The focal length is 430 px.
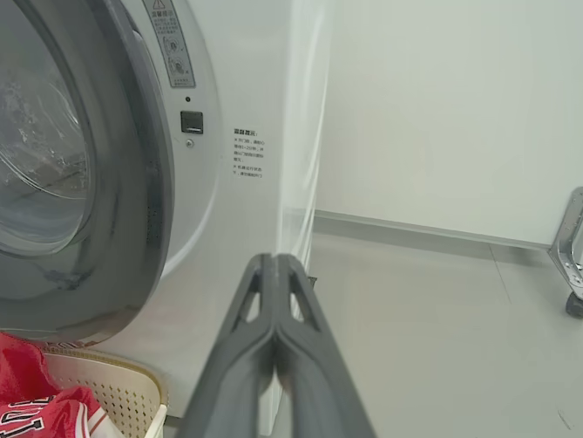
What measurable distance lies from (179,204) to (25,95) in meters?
0.212

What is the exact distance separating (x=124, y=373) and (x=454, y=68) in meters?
0.808

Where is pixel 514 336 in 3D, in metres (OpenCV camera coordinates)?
(0.436, 0.231, 0.874)

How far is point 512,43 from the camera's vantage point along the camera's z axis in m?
0.836

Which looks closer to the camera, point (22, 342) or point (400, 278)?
point (22, 342)

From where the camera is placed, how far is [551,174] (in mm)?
960

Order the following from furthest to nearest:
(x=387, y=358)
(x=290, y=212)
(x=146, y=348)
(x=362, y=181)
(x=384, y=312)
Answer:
(x=362, y=181)
(x=384, y=312)
(x=387, y=358)
(x=146, y=348)
(x=290, y=212)

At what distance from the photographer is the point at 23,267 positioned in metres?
0.439

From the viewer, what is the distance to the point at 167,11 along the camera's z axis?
1.163ft

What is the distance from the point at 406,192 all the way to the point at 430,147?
0.395ft

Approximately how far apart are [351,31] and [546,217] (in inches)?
23.84

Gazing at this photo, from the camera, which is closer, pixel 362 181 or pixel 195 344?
pixel 195 344

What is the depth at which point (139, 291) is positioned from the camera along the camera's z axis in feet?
1.142

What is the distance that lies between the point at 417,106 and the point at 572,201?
406 mm

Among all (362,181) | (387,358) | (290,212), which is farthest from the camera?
(362,181)

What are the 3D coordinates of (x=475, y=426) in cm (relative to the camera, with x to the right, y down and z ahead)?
(28.3, 32.1, 68.1)

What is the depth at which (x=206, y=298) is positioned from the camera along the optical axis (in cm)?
48.0

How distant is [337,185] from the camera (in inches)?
41.72

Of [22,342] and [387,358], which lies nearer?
[22,342]

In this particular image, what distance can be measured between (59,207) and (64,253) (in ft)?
0.349

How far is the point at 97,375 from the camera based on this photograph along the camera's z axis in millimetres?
547

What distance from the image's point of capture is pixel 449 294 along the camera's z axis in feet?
3.209

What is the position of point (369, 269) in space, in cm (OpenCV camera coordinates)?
(18.3, 11.9, 104.0)
